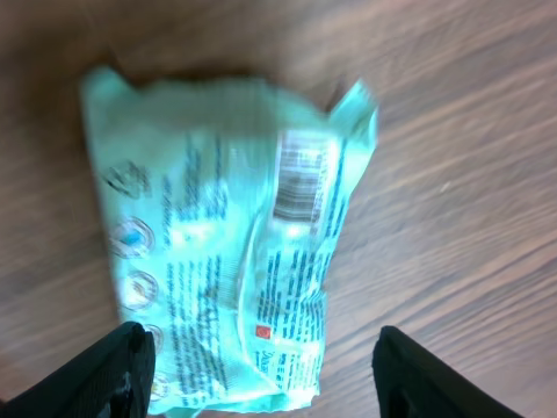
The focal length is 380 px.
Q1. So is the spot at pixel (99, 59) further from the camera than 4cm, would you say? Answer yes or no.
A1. Yes

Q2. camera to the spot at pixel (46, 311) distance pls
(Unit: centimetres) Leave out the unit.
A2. 14

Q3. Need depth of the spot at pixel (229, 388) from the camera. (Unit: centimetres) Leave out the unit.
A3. 14

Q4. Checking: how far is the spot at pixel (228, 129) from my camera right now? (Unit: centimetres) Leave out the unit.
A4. 10

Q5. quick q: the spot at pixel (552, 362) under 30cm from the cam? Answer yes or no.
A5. Yes

